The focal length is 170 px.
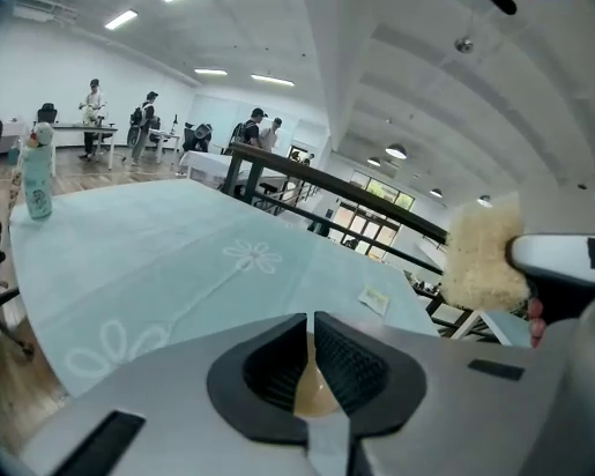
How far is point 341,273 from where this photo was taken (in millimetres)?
538

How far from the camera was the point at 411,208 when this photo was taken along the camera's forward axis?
5507mm

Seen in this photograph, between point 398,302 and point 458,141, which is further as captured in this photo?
point 458,141

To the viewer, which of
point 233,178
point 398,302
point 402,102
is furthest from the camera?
point 402,102

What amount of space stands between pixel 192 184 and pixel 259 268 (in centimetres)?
64.7

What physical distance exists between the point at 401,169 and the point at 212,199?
21.179 ft

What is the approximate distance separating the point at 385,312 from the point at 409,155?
22.201ft

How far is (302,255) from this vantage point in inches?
21.66

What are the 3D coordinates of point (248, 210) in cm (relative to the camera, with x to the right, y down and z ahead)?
(-20.8, -11.5, 73.2)

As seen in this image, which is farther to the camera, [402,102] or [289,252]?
[402,102]

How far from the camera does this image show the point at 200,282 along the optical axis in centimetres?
31.1

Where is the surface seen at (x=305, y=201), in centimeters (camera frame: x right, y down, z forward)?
(20.8, -97.1, 456.6)

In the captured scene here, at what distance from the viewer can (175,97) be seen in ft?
11.846

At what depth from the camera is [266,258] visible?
46.8 cm

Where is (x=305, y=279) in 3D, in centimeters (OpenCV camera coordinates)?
(2.0, 10.7, 44.9)

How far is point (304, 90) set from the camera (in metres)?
3.824

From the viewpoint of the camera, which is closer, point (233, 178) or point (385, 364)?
point (385, 364)

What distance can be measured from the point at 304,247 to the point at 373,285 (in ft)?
0.874

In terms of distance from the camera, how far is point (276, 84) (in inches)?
153.85

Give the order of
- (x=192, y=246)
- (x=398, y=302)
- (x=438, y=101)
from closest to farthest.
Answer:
(x=192, y=246) < (x=398, y=302) < (x=438, y=101)

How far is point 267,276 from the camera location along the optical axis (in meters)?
0.403

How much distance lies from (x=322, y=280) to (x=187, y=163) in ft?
6.587

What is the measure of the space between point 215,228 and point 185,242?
0.399ft
